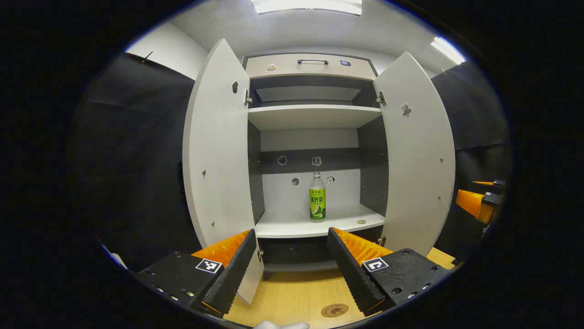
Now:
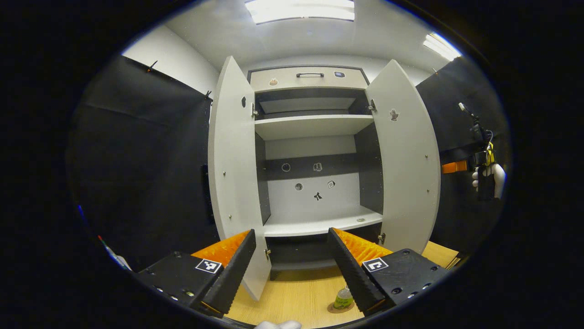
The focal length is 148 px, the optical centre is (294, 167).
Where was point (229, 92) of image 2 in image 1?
[216, 76]
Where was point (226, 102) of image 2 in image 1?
[211, 86]
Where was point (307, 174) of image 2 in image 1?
[305, 168]
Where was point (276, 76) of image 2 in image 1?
[275, 62]
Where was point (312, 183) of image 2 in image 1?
[310, 178]
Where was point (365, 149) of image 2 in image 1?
[369, 144]
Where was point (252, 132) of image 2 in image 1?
[245, 121]
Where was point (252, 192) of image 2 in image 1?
[242, 189]
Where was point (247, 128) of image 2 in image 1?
[238, 117]
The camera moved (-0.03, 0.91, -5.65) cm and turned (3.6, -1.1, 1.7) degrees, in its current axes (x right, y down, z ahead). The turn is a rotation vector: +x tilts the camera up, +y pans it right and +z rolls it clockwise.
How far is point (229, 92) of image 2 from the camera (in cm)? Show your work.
In image 1: (216, 76)
Lens distortion: too large to triangulate
Estimated depth ≈ 26.4 cm
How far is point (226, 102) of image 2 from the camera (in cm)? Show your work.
In image 1: (211, 86)
Lens distortion: too large to triangulate
Estimated depth ≈ 25.5 cm
